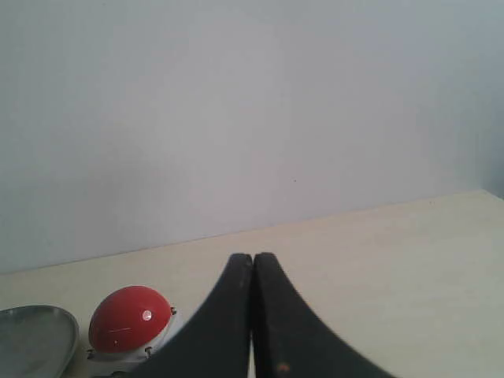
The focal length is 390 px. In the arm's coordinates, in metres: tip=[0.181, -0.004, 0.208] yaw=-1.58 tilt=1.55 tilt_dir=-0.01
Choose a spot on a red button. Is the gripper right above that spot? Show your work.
Red button: at (127, 319)
Where the gripper would land: below the picture
Gap right in the picture: about -0.167 m
Gap up in the picture: about 0.236 m
Picture right, in the arm's axes = (cos(yaw), sin(yaw)) = (cos(-1.58), sin(-1.58)) = (-0.009, -1.000)
Picture up, in the arm's axes = (-sin(yaw), cos(yaw)) = (1.000, -0.009)
Move = gap right * picture right + gap up * picture up = -0.167 * (-0.009, -1.000) + 0.236 * (1.000, -0.009) = (0.238, 0.165) m
Goal = tip + move = (0.181, -0.004) + (0.238, 0.165) = (0.419, 0.161) m
Distance to move = sqrt(0.238^2 + 0.165^2) = 0.290 m
Lined up (within 0.02 m)? 0.290 >= 0.02, so no
